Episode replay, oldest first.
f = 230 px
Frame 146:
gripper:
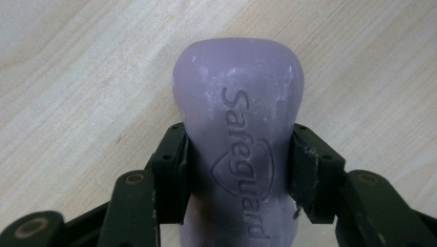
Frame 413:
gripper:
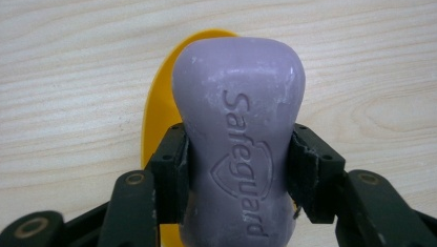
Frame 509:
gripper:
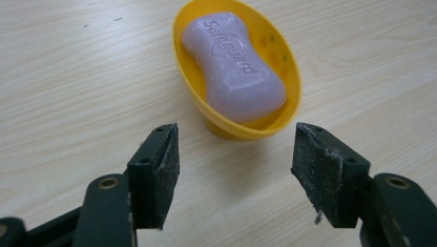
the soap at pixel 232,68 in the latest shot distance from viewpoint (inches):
5.5
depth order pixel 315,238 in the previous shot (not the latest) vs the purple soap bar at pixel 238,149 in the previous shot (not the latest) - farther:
pixel 315,238 in the previous shot (not the latest)
